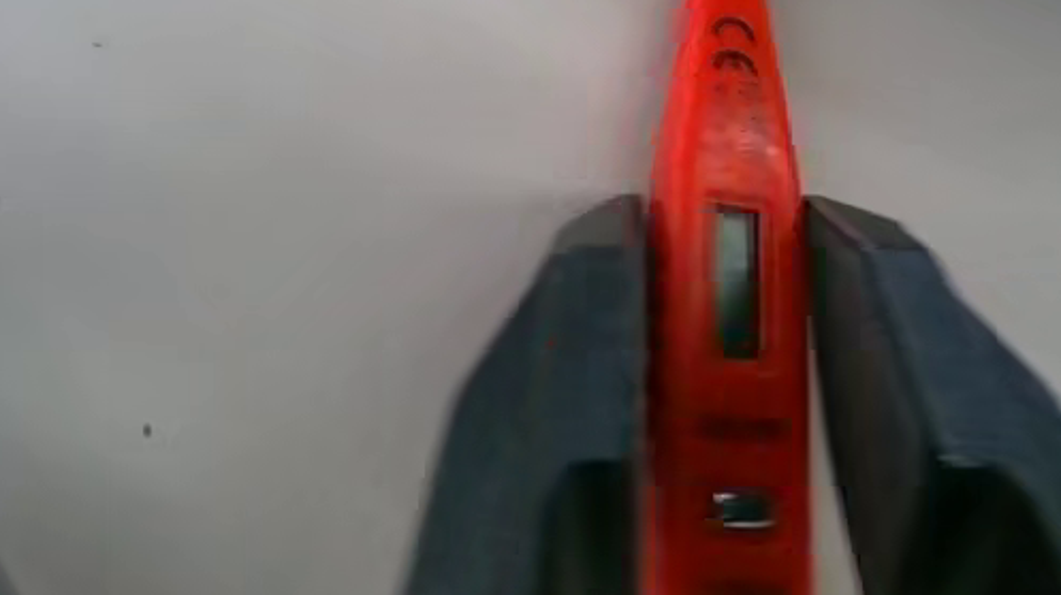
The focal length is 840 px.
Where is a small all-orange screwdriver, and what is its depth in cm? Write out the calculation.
Pixel: (724, 286)
Opposite edges: (650, 223), (799, 223)
Size in pixels = 799 − 650 = 149 px
True size ≈ 1.7 cm
Distance = focal length × true size / size in pixels = 840 × 1.7 / 149 = 9.6 cm
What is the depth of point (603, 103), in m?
0.102
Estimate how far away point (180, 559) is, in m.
0.085
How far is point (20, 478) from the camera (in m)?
0.087
